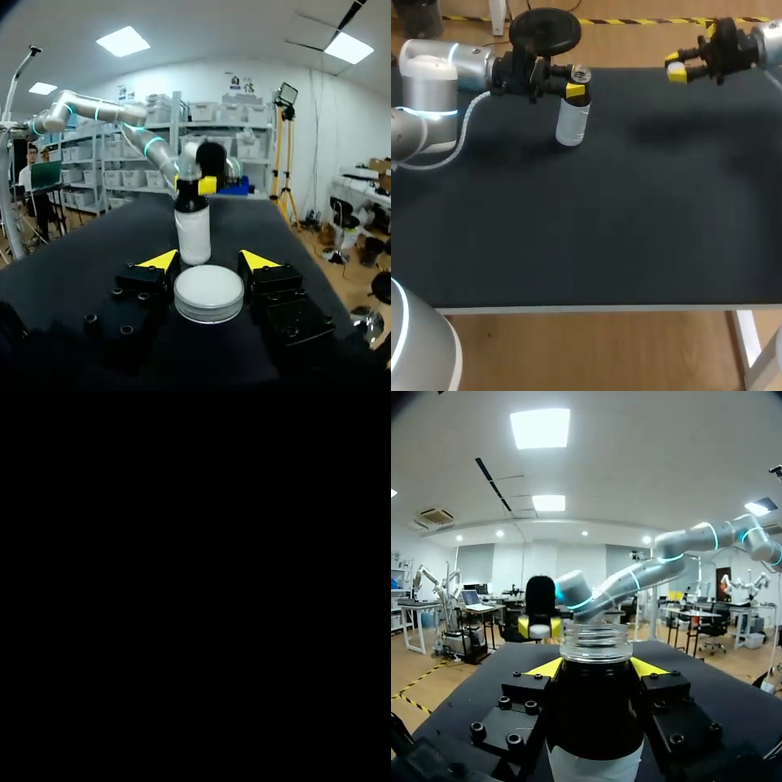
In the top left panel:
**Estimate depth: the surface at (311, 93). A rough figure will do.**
~1.8 m

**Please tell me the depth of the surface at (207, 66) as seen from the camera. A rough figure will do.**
~2.1 m

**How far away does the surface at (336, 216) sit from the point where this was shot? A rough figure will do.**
~1.2 m

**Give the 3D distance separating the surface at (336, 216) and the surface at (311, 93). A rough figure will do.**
~1.9 m

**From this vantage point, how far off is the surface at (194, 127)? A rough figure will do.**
~2.3 m

